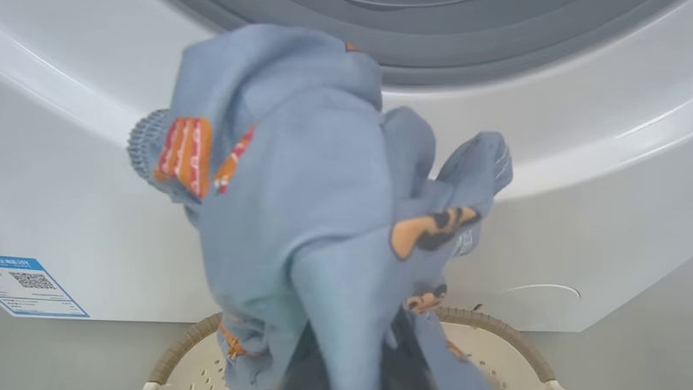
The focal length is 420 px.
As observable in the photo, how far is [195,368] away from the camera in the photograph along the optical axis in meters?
0.301

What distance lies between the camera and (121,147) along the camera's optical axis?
0.741 feet

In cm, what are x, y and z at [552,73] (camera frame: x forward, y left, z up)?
(21.6, -10.5, 6.2)

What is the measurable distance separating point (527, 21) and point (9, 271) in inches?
14.95

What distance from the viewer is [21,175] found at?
24.0 centimetres

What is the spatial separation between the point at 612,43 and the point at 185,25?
198 millimetres

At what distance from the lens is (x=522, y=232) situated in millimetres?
301

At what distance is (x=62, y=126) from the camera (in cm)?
21.4

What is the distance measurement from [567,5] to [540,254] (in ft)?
0.657

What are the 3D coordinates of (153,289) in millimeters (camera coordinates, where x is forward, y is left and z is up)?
(347, 154, -77)

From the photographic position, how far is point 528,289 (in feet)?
1.240

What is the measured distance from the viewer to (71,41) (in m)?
0.195

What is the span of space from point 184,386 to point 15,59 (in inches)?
8.62

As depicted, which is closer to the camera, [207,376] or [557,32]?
[557,32]

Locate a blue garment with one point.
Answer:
(300, 201)

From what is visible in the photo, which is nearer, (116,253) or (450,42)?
(450,42)

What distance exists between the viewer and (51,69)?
0.202 metres
